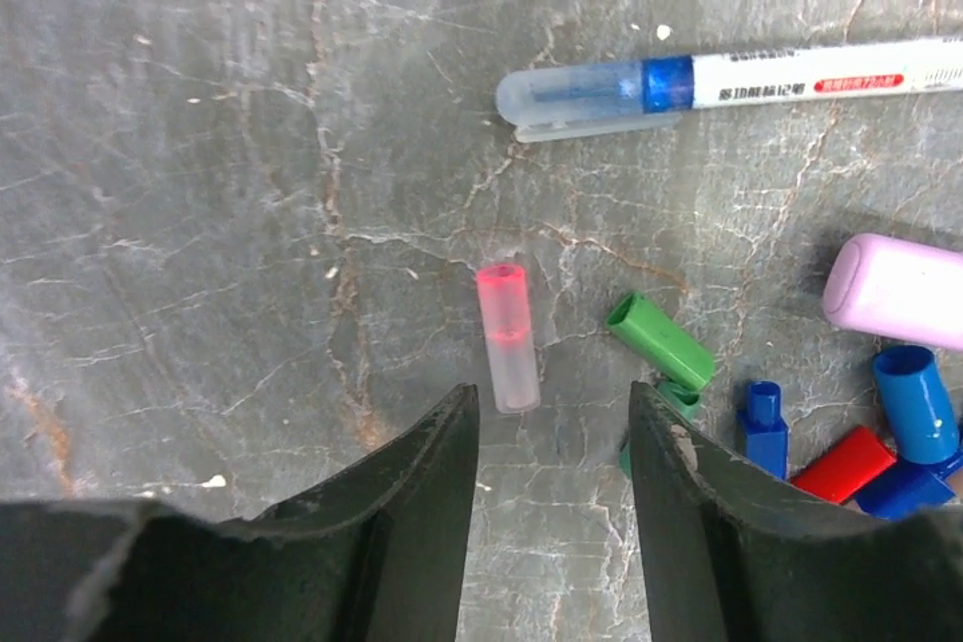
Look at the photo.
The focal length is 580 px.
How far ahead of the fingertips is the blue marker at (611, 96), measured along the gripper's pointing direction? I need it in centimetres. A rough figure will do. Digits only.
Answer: 4
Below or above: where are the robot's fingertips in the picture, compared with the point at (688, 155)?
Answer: below
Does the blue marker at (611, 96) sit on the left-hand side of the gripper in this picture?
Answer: nope
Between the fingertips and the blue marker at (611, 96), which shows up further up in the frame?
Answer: the blue marker at (611, 96)
